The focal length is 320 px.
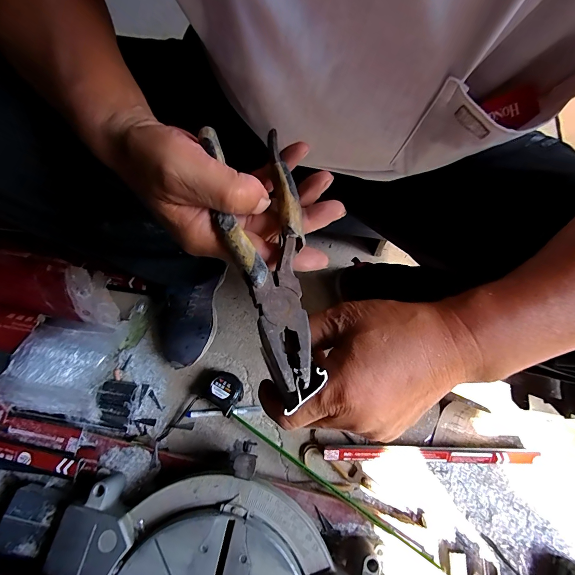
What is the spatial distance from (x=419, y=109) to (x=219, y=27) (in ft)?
0.521

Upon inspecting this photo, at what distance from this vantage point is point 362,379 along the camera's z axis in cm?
19.5

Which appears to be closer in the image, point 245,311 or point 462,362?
point 462,362

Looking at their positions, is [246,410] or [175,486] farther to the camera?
[246,410]

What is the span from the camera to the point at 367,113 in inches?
9.81

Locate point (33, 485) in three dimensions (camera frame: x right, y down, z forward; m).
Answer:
(-0.408, 0.318, 0.520)

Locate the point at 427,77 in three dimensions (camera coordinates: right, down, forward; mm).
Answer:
(88, -131, 203)

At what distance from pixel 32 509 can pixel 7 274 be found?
1.260 feet

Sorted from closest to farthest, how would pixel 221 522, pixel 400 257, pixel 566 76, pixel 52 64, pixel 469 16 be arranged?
pixel 469 16 → pixel 566 76 → pixel 52 64 → pixel 221 522 → pixel 400 257

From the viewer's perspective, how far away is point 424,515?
1.799ft

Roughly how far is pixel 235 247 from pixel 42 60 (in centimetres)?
19.6

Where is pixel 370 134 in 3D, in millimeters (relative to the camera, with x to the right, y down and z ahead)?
(68, -126, 269)

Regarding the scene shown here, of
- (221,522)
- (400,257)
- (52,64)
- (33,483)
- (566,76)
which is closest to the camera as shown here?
(566,76)

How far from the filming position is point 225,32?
9.26 inches

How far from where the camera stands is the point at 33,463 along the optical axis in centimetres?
52.2

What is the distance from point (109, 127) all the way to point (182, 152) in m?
0.070

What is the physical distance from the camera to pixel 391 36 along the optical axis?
0.190 m

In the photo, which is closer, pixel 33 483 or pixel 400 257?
pixel 33 483

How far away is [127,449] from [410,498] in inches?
19.76

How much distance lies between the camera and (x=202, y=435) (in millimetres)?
609

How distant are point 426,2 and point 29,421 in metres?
0.749

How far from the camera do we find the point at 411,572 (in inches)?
19.67

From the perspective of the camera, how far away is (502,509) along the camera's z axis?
56.1 centimetres
